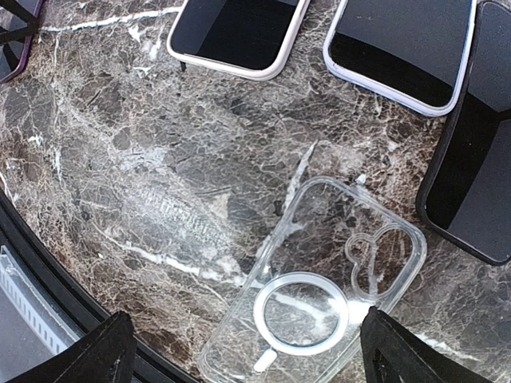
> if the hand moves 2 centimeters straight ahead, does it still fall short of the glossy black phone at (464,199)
Yep
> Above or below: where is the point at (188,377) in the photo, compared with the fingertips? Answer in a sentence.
In the photo, the point at (188,377) is below the fingertips.
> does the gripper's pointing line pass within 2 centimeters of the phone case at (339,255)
Nope
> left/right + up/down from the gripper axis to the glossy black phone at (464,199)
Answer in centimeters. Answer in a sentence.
The alignment correction needed for the glossy black phone at (464,199) in the gripper's frame is 10.9 centimeters right and 3.7 centimeters up.
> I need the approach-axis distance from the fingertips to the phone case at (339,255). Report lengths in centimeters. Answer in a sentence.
The axial distance from the jaws to the phone case at (339,255) is 4.8 centimeters.
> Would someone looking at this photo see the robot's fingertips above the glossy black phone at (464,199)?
Nope.
